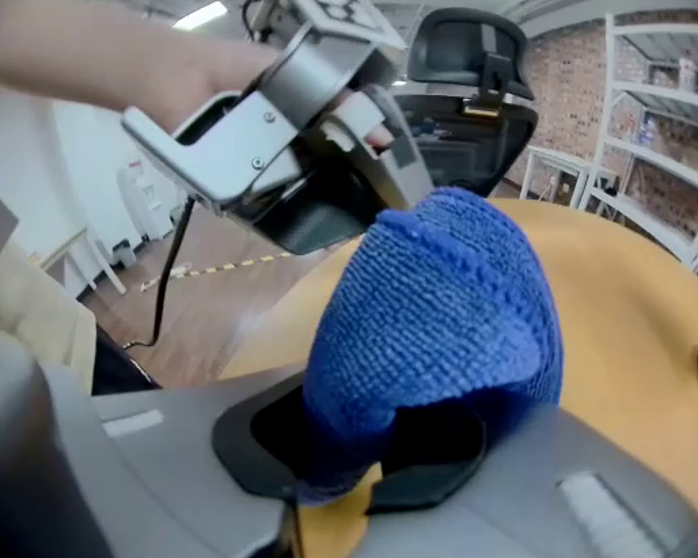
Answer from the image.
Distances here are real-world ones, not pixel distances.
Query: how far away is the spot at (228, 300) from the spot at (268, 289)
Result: Approximately 30.0 cm
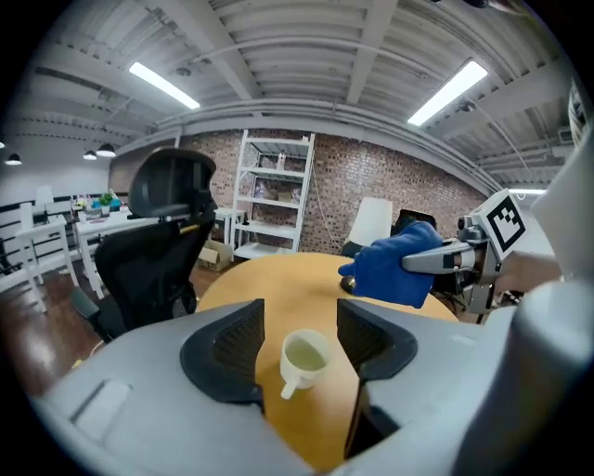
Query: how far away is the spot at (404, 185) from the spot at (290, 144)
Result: Approximately 212.7 cm
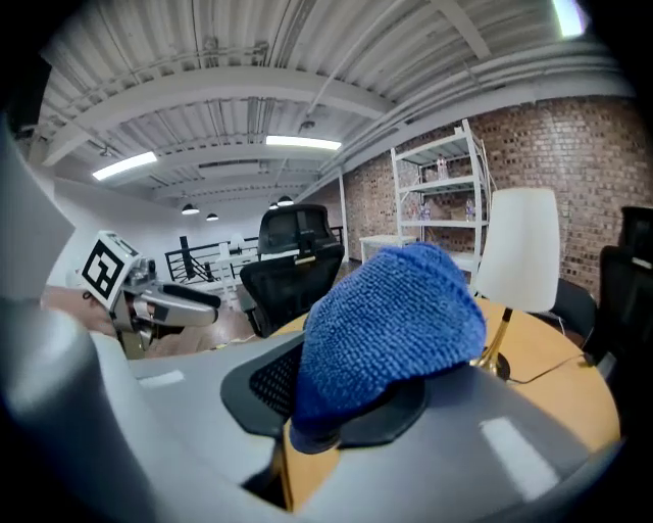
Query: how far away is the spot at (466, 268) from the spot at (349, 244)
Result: Approximately 297.0 cm
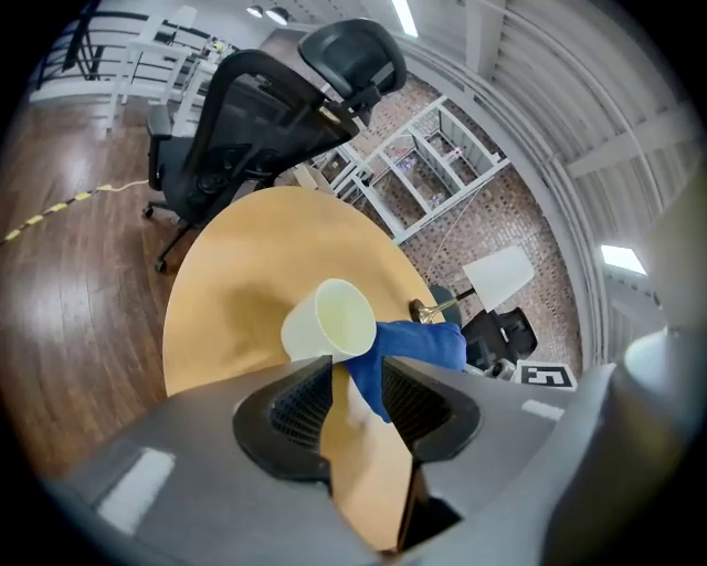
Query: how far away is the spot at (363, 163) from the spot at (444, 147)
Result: Approximately 116.9 cm
